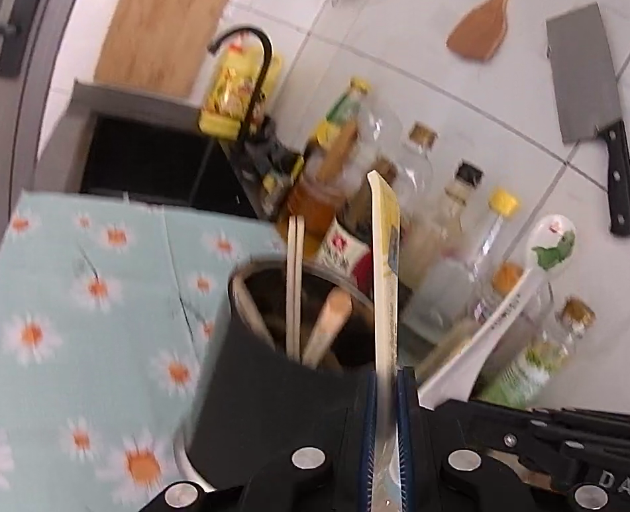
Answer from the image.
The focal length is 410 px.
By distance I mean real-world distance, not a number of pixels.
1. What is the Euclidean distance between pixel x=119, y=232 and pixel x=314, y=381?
40.3 centimeters.
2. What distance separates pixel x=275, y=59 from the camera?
94.2 centimeters.
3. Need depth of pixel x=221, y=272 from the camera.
51.5 centimeters.
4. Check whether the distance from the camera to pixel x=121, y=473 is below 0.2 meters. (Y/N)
N.
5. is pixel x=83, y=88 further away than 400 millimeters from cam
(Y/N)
Y.
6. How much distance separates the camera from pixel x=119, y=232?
49.2 centimeters.
